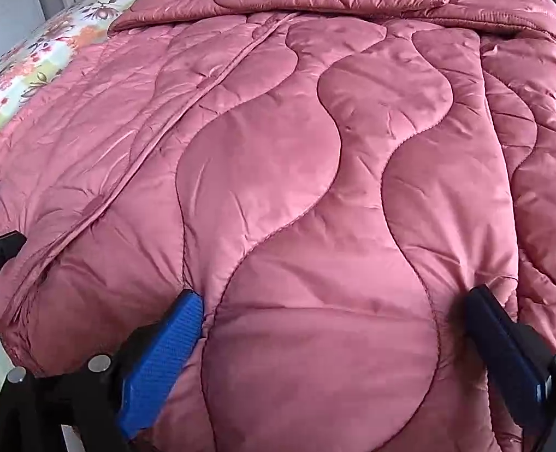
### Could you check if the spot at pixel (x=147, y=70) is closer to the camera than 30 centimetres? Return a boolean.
True

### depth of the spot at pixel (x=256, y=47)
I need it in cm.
Roughly 22.5 centimetres

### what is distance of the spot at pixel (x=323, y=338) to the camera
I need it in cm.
Roughly 9.4 centimetres

